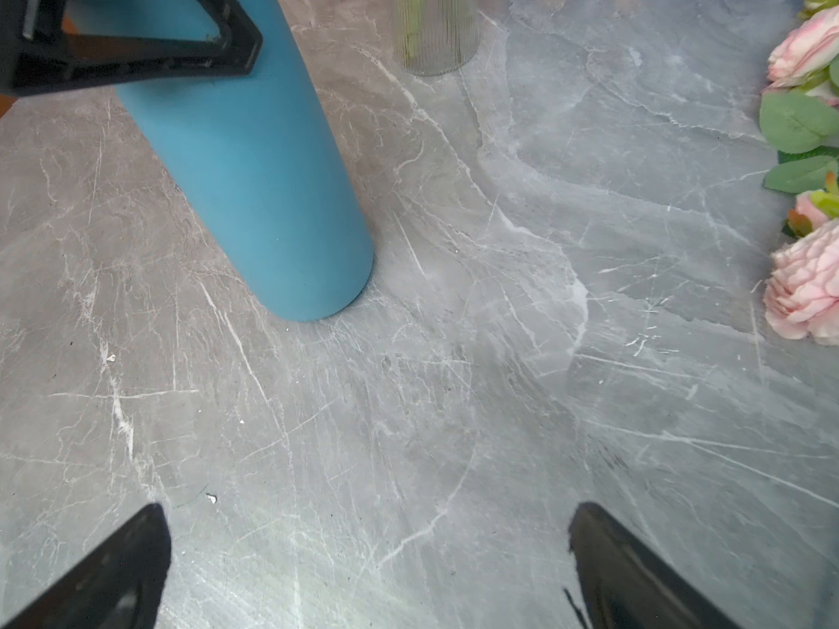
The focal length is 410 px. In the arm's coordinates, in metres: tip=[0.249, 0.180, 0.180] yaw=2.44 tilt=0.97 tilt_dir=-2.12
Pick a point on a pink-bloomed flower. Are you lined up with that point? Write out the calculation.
Pink-bloomed flower: pixel (818, 39)
Where the gripper would land if lowered straight down: (427, 522)
Offset right in the picture ≈ 0.292 m
Offset up in the picture ≈ 0.272 m
Picture right, in the arm's axes = (cos(yaw), sin(yaw)) = (cos(2.44), sin(2.44)) = (-0.764, 0.645)
Picture up, in the arm's axes = (-sin(yaw), cos(yaw)) = (-0.645, -0.764)
Move = offset right * picture right + offset up * picture up = 0.292 * (-0.764, 0.645) + 0.272 * (-0.645, -0.764) = (-0.399, -0.019) m
Goal = tip + move = (0.249, 0.180) + (-0.399, -0.019) = (-0.150, 0.161) m
Length of the move = sqrt((-0.399)^2 + (-0.019)^2) = 0.399 m
Lined up (within 0.02 m)? 0.399 >= 0.02, so no
